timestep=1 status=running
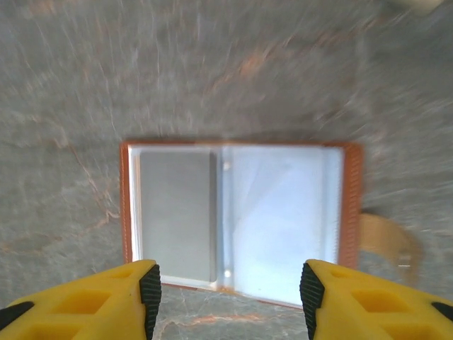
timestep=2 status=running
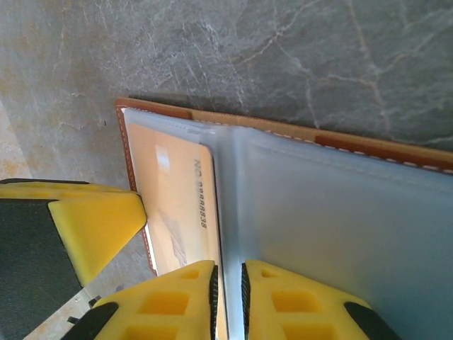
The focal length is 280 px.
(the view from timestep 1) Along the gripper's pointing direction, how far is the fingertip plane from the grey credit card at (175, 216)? Estimated 8.4cm.
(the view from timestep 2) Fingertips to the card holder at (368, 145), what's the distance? approx 6.1cm
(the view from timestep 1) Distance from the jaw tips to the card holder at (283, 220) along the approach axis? Close to 6.7cm.
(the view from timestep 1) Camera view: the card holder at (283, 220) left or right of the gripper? Right, as far as I can tell.
